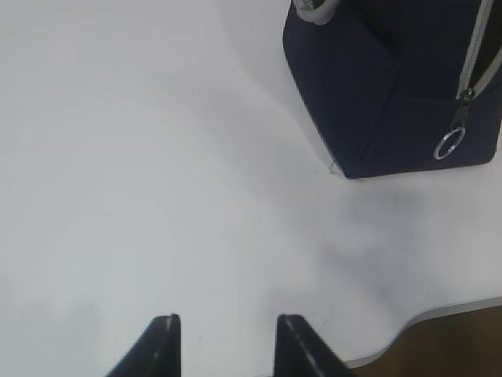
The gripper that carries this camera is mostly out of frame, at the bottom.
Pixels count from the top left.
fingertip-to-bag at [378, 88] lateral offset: 12.2 cm right
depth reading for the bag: 38.7 cm
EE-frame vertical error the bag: 3.5 cm up
